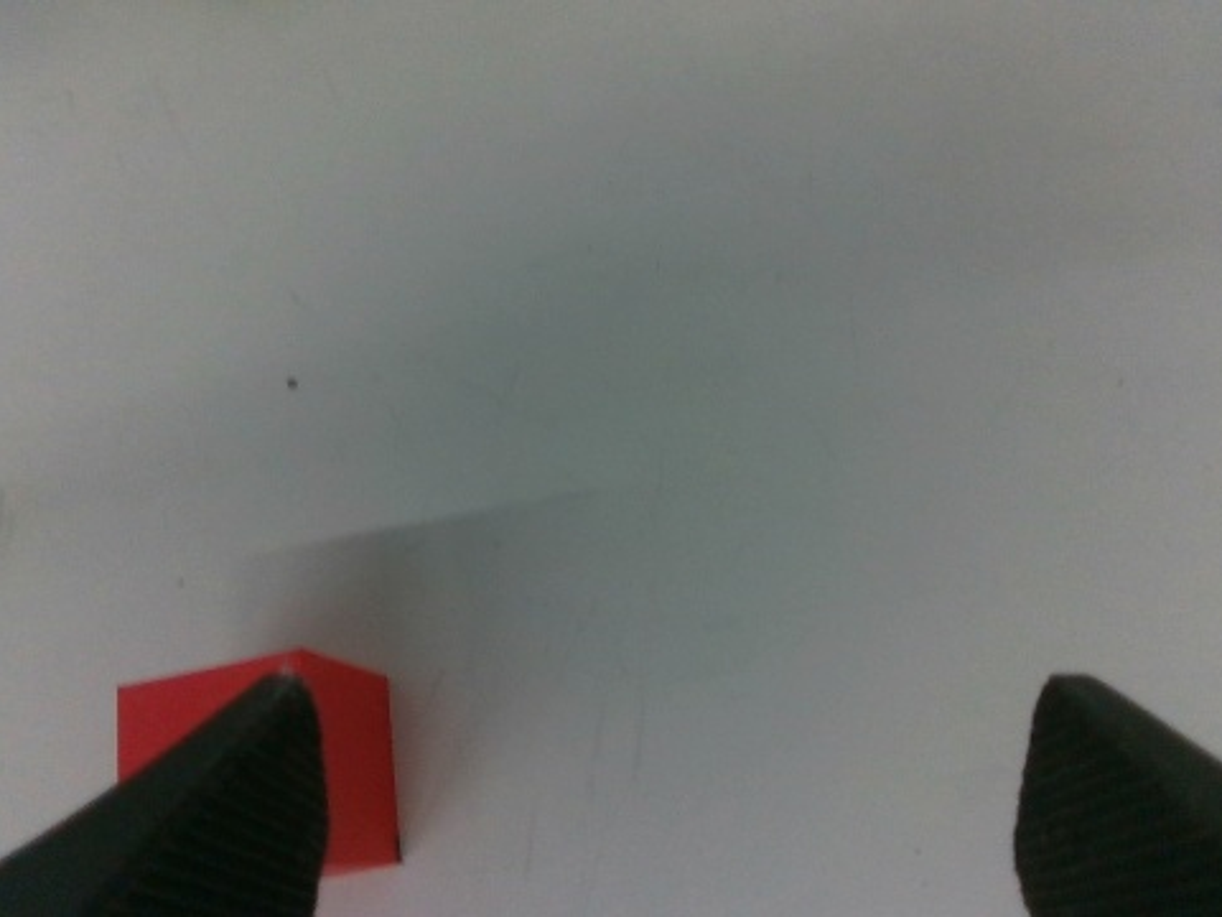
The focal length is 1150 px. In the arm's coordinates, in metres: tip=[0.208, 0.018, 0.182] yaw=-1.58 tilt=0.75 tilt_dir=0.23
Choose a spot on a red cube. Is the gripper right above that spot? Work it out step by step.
Red cube: at (357, 775)
Going straight down, the gripper lands at: (790, 860)
Offset right in the image ≈ -0.104 m
Offset up in the image ≈ 0.019 m
Image right, in the arm's axes = (cos(yaw), sin(yaw)) = (cos(-1.58), sin(-1.58)) = (-0.009, -1.000)
Image up, in the arm's axes = (-sin(yaw), cos(yaw)) = (1.000, -0.009)
Move = offset right × image right + offset up × image up = -0.104 × (-0.009, -1.000) + 0.019 × (1.000, -0.009) = (0.020, 0.104) m
Target = tip + move = (0.208, 0.018) + (0.020, 0.104) = (0.228, 0.122) m
Distance to move = √(0.020² + 0.104²) = 0.106 m
Lined up (within 0.02 m)? 0.106 ≥ 0.02, so no
